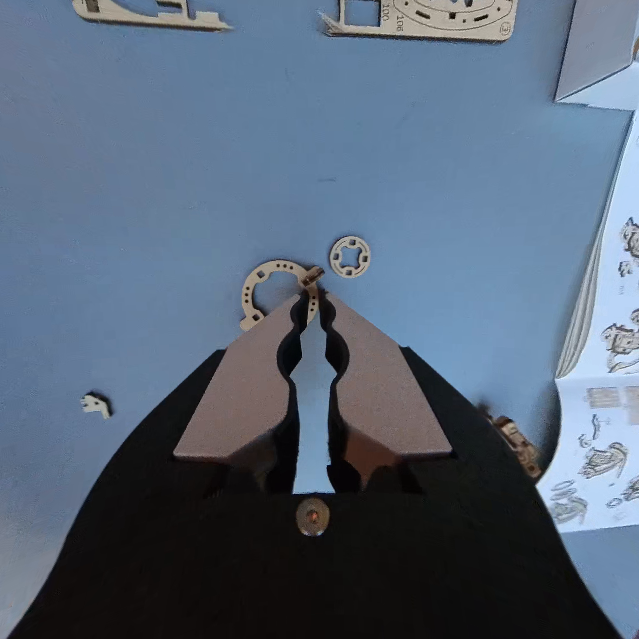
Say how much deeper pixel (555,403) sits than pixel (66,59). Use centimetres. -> 9 cm
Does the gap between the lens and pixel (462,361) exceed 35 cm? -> no
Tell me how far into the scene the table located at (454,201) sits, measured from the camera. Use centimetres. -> 15 cm
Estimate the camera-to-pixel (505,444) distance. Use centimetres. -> 7 cm
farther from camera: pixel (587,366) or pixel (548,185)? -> pixel (587,366)
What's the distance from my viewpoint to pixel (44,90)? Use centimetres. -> 12 cm
